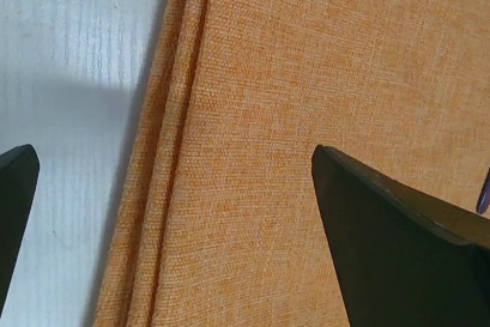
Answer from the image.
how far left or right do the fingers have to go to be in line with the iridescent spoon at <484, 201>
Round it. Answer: 22 cm to the right, approximately.
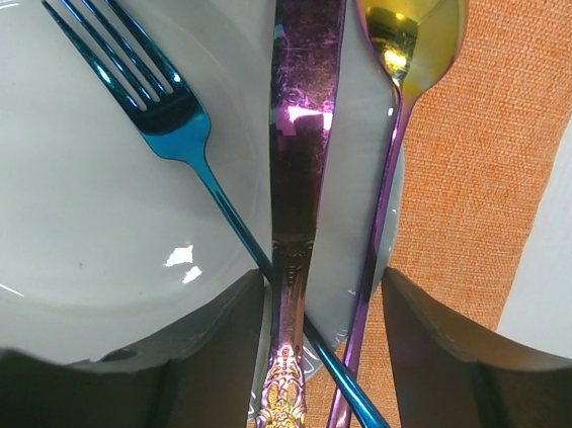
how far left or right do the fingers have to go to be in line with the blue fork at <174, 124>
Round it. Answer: 5 cm to the left, approximately.
